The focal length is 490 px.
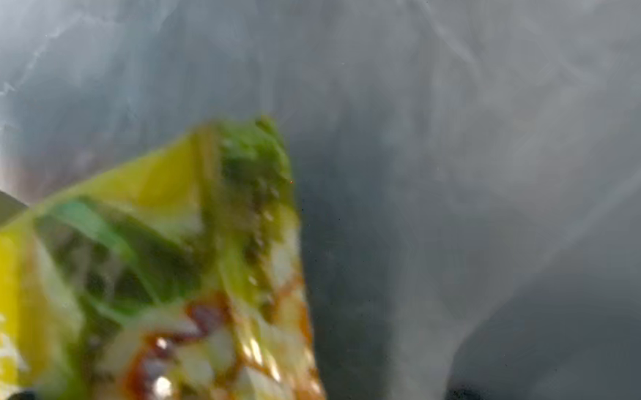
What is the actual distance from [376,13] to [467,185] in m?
0.035

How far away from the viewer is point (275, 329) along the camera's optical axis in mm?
81

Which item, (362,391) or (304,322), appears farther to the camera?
(362,391)

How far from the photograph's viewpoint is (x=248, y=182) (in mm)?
73

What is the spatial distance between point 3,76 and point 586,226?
7.30 inches

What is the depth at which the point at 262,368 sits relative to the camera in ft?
0.274

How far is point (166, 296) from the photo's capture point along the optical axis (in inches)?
2.98

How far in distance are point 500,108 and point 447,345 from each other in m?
0.043

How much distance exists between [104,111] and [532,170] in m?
0.115

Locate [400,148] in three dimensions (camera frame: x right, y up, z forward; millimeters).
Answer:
(15, 10, 99)

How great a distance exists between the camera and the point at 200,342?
0.079 metres

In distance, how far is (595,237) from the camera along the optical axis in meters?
0.088

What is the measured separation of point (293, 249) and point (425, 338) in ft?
0.134

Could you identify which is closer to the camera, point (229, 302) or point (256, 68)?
point (229, 302)

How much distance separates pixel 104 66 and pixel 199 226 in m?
0.089

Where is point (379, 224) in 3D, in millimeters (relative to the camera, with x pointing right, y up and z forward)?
(11, -4, 104)

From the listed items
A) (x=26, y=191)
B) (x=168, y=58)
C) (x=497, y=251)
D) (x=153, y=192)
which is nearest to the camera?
(x=153, y=192)

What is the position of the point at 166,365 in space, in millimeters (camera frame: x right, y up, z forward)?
(-25, -25, 79)

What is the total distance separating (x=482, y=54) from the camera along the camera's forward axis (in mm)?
89

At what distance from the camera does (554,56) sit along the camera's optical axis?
8.4 cm

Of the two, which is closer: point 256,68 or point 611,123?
point 611,123

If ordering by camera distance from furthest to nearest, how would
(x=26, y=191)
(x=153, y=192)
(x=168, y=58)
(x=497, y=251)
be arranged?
(x=26, y=191)
(x=168, y=58)
(x=497, y=251)
(x=153, y=192)

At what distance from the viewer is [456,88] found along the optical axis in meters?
0.092
